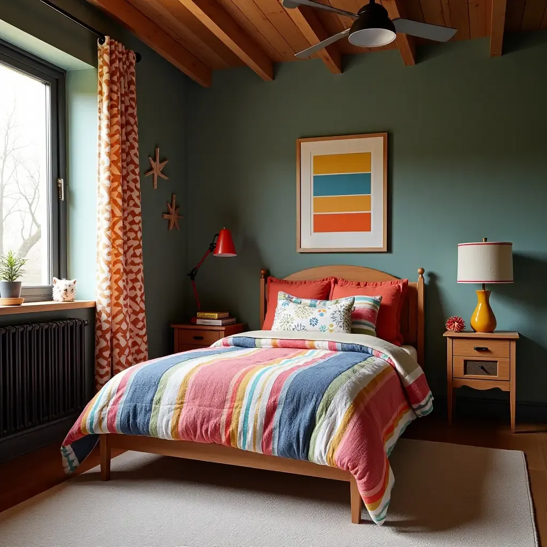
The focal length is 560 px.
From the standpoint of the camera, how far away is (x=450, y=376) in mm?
3662

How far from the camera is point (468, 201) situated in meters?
4.03

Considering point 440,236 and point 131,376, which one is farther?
point 440,236

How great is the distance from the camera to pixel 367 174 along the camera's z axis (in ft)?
13.9

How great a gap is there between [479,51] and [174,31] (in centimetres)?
218

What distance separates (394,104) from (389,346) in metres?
1.98

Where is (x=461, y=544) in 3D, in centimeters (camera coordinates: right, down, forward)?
(69, 99, 203)

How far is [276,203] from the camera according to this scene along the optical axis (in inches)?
177

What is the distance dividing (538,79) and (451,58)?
622 millimetres

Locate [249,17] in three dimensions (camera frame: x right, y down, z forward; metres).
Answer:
(-0.16, -1.69, 3.68)

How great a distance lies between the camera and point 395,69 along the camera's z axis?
165 inches

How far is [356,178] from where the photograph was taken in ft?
13.9

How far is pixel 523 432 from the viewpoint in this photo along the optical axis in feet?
11.6

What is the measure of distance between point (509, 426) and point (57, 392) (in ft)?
9.45

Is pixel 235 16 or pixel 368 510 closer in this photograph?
pixel 368 510

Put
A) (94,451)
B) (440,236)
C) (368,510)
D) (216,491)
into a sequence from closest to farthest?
(368,510), (216,491), (94,451), (440,236)

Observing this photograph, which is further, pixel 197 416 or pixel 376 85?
pixel 376 85

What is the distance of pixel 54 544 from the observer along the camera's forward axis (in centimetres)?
203

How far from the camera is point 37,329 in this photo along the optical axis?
308cm

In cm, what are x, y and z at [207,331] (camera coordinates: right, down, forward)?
(-50, 45, 424)

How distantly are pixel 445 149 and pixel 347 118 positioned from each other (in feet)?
2.55

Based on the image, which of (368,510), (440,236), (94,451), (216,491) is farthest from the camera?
(440,236)

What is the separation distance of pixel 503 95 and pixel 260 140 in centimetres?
185
